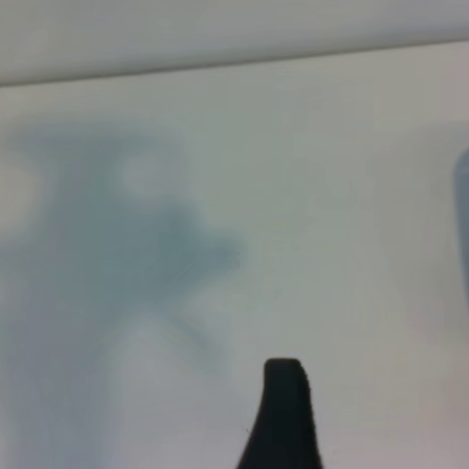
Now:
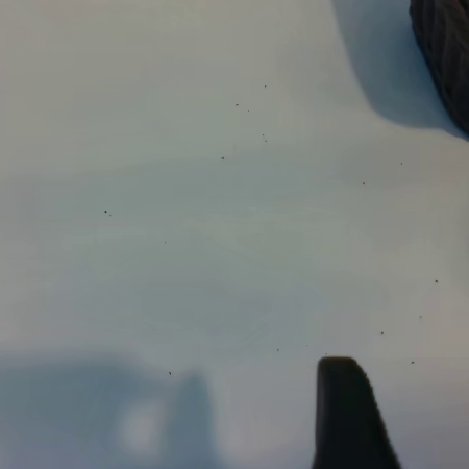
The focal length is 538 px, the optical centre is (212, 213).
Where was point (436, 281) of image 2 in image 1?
out of view
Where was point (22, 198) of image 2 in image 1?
[153, 355]
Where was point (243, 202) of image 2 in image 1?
[335, 380]
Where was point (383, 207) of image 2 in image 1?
[457, 399]
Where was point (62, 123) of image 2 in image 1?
[183, 281]
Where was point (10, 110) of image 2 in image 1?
[141, 264]
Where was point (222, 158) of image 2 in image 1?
[319, 332]
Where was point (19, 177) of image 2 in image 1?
[150, 334]
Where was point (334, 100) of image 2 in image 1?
[426, 277]
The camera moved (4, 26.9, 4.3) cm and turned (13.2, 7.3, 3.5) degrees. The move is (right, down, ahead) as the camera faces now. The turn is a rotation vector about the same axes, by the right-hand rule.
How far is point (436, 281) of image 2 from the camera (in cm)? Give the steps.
In image 1: out of view, so can't triangulate
Depth by eye: about 38.8 cm
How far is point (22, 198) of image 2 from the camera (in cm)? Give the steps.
In image 1: (153, 355)
Lens distortion: small
With the camera's turn undone = (153, 355) rotated by (-13.2, -7.3, -3.5) degrees = (87, 510)
Disparity in y = 510 - 198 = 312 px
Pixels from centre = 510 - 213 = 297 px
Depth = (focal length * move down - pixels from centre * move ahead) / disparity = (538 * 26.9 - 297 * 4.3) / 312 = (14472.2 - 1277.1) / 312 = 13195.1 / 312 = 42.3 cm
